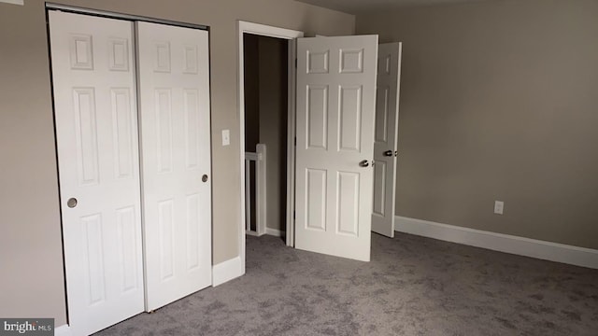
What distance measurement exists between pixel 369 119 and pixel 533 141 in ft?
5.03

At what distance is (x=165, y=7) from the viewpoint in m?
3.16

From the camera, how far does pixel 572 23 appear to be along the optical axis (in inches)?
160

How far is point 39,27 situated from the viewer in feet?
8.24

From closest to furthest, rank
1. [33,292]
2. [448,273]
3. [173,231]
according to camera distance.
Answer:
1. [33,292]
2. [173,231]
3. [448,273]

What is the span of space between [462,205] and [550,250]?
86 cm

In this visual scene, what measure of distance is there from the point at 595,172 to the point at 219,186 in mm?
3169

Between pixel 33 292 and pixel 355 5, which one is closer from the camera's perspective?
pixel 33 292

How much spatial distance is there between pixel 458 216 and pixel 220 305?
8.58 ft

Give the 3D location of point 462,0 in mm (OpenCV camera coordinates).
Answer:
(1487, -1521, 4379)

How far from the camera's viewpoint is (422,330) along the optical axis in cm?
308

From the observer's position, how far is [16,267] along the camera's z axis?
2557 mm

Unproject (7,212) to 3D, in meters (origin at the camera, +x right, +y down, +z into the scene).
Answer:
(-1.50, 0.23, 2.49)

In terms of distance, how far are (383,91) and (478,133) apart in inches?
39.3

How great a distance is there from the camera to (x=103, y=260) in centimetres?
299

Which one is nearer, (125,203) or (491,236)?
(125,203)

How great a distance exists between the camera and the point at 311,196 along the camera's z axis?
4516mm

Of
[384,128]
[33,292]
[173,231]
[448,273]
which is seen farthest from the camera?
[384,128]

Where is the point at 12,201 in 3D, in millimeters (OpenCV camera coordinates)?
(-1482, 172, 2500)

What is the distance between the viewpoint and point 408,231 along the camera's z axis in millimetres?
5156

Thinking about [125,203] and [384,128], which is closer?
[125,203]

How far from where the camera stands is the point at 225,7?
3.58m

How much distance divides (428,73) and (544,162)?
137cm
